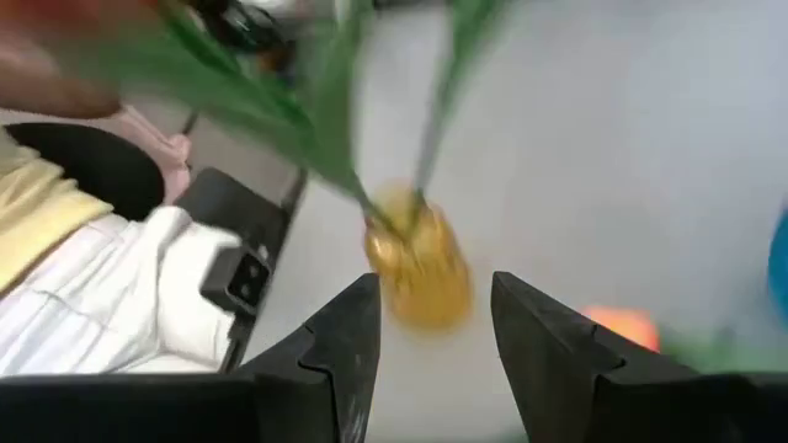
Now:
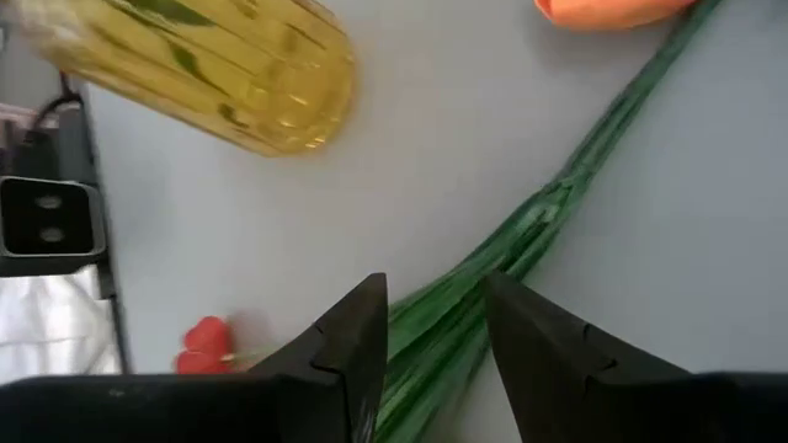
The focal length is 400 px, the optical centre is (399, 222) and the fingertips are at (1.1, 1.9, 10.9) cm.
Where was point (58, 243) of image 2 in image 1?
[245, 296]
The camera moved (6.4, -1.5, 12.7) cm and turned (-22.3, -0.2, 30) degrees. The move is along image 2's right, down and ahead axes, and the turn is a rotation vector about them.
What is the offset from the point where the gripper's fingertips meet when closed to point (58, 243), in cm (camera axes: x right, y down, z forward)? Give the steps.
Match in image 1: (245, 296)
Lens distortion: small
Without the rotation = (245, 296) rotated by (22.3, 0.2, -30) degrees = (268, 211)
Parallax in x = 268 - 58 = 210 px
Pixels from centre = 268 - 399 = -131 px
Depth = (focal length * move right - pixels from centre * move ahead) / parallax = (400 * 6.4 - (-131) * 12.7) / 210 = (2560 - (-1663.7)) / 210 = 4223.7 / 210 = 20.1 cm
Right of the camera ~ -17.4 cm
Down from the camera ~ 1.0 cm
From the fingertips = (right, down, depth) - fingertips = (-17.4, 1.0, 20.1) - (1.1, 1.9, 10.9) = (-18.5, -0.9, 9.2) cm
If I closed now, would that point be between the fingertips? no
